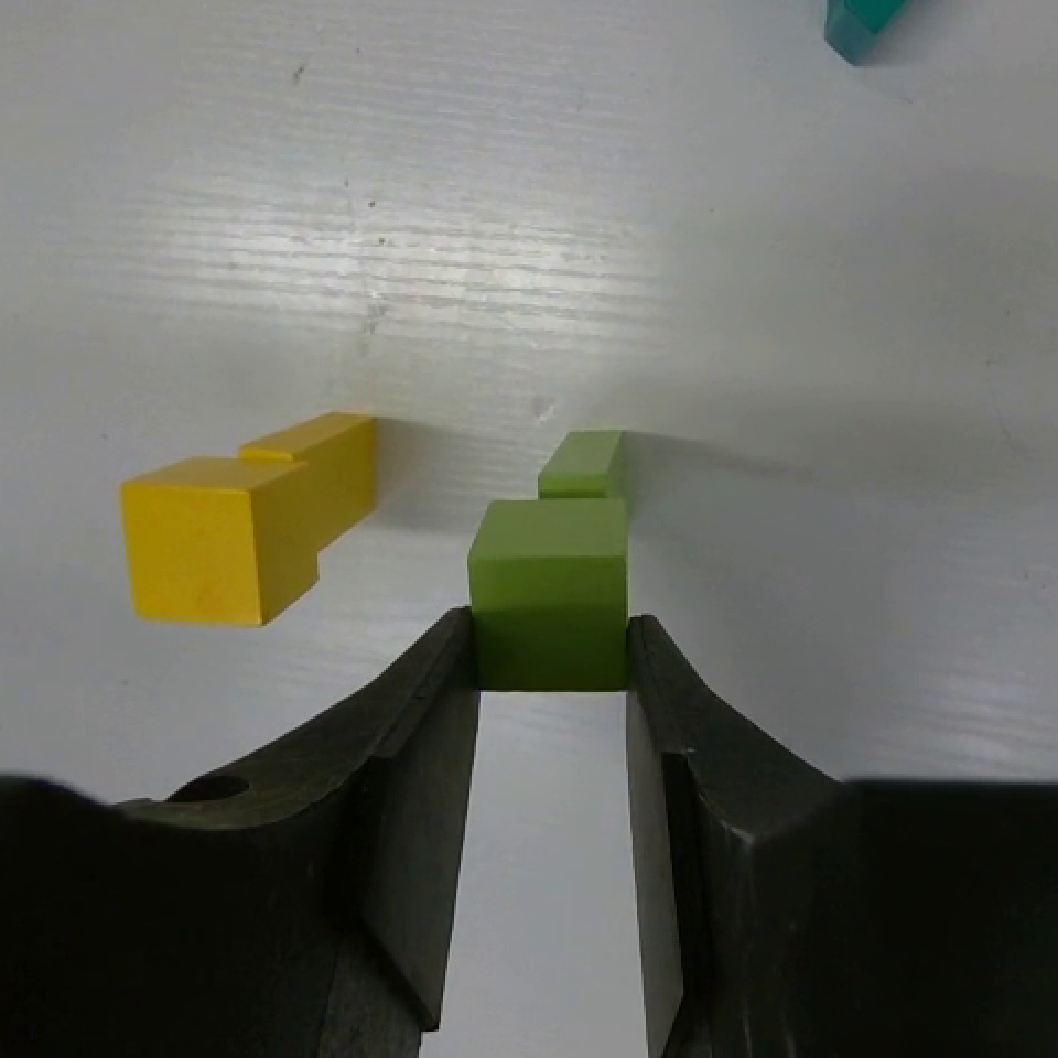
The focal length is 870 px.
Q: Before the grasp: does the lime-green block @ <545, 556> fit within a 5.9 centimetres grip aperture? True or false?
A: True
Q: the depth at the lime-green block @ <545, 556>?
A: 13.5 centimetres from the camera.
